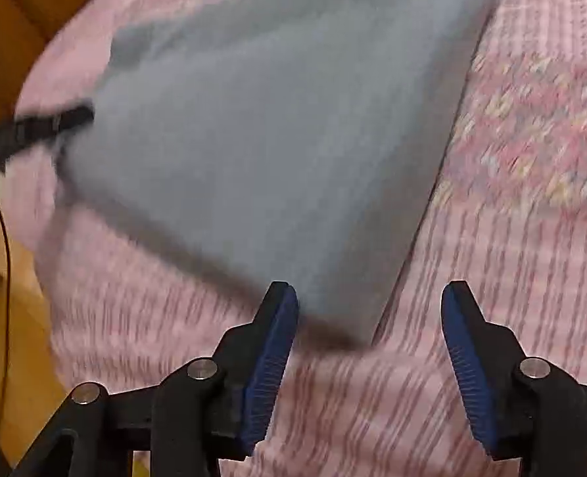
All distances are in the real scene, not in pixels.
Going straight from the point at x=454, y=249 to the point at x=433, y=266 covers 0.9 cm.
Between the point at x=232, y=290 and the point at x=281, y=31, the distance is 16.0 cm.
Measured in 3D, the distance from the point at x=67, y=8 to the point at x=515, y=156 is 200.3 cm.
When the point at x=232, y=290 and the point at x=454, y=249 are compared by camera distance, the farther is the point at x=232, y=290.
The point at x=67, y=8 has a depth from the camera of 143.4 cm.
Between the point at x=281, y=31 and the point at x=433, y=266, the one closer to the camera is the point at x=433, y=266.
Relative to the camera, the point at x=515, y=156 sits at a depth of 13.5 cm.
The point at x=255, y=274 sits 15.3 cm from the camera.
